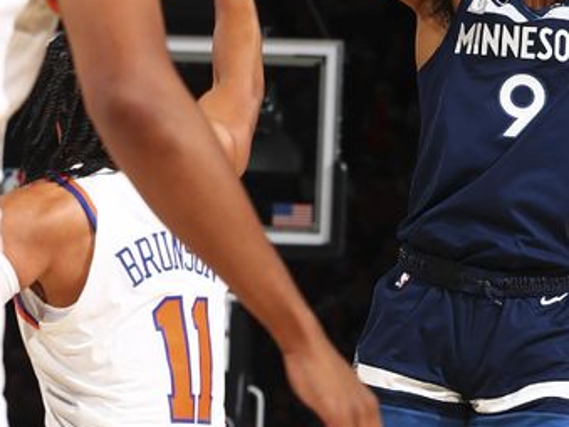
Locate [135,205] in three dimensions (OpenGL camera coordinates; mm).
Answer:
(-298, 15, -7750)

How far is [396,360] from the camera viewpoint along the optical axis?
9.96m

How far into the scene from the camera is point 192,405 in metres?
7.86

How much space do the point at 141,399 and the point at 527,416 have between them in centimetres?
229

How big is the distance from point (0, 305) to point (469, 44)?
5.16 m

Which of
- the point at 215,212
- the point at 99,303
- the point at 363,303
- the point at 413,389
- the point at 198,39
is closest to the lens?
the point at 215,212

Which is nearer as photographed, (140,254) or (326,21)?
(140,254)

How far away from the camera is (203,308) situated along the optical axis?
26.3 ft

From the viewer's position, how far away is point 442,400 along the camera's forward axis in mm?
9973

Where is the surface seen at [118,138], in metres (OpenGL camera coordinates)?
(-0.21, 0.10, -4.97)

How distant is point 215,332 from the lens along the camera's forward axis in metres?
8.06

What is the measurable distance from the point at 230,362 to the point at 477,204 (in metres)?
8.67

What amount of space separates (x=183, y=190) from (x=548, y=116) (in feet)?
16.8

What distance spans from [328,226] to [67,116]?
33.4 ft

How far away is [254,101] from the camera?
27.1 ft

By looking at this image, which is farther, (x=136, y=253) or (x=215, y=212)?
(x=136, y=253)

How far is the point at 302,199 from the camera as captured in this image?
22.6 meters

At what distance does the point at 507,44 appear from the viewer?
10.2 metres

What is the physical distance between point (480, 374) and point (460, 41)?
0.95 meters

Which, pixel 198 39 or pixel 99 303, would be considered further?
pixel 198 39

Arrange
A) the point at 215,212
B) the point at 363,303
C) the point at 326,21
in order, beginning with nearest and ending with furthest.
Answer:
the point at 215,212 < the point at 363,303 < the point at 326,21

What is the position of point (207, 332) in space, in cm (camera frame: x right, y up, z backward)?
(-16, -24, -799)

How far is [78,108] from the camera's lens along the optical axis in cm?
824
